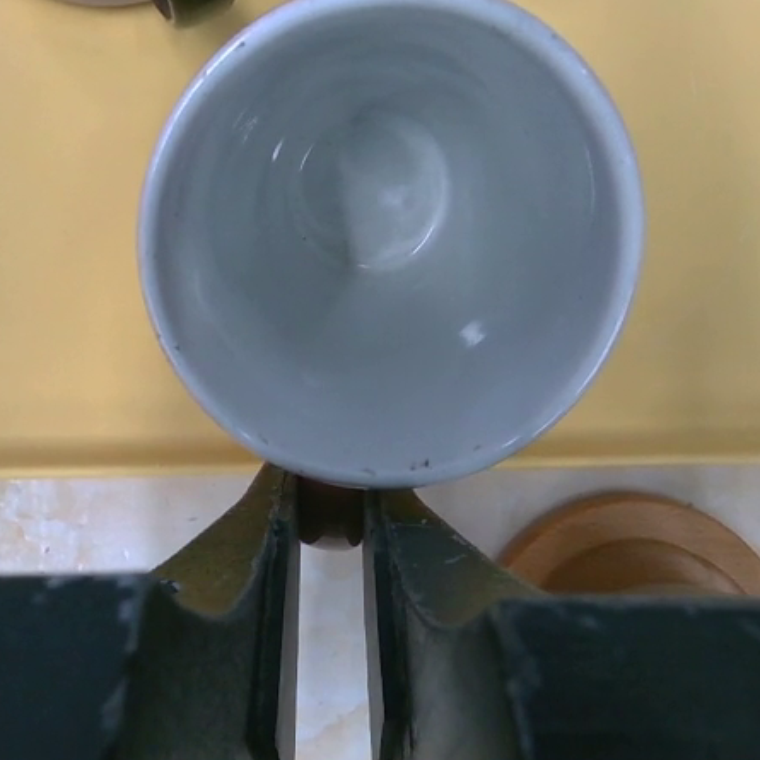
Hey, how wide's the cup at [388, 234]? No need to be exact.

~7 cm

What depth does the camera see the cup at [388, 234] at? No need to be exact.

~13 cm

